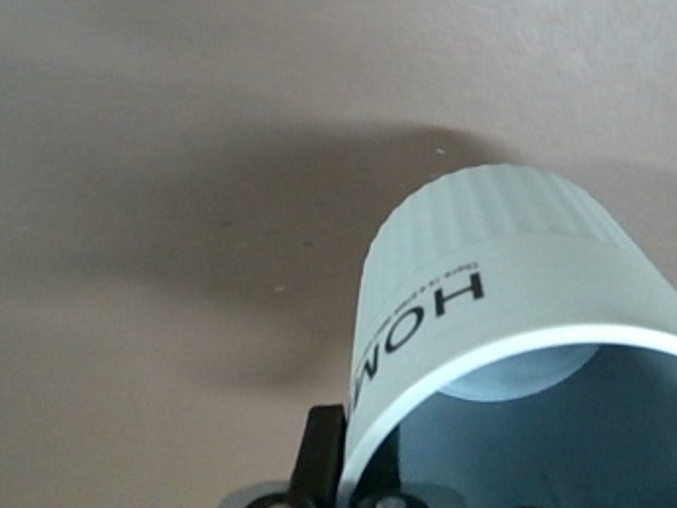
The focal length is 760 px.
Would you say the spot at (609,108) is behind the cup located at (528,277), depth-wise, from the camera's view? Yes.
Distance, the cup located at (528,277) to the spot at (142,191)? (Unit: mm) Roughly 160 mm.
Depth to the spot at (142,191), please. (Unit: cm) Roughly 25.7 cm.
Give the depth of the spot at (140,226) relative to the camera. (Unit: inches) Roughly 10.3 in.
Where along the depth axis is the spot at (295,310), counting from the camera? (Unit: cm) Roughly 27.1 cm.
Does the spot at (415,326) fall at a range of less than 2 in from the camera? No.
